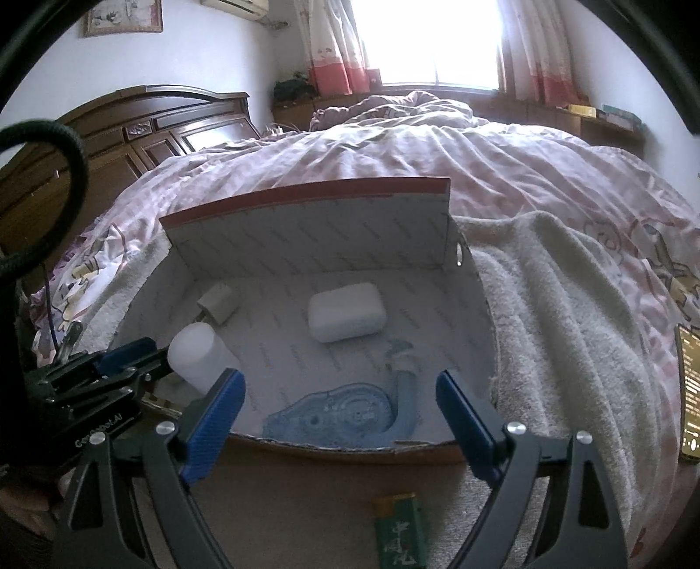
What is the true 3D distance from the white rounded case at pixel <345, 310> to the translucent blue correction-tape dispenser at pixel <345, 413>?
Roughly 7.3 cm in a straight line.
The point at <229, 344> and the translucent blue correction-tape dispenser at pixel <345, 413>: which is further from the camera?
It's the point at <229, 344>.
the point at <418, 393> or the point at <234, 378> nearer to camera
The point at <234, 378> is closest.
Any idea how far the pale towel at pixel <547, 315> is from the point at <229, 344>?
About 26.2 cm.
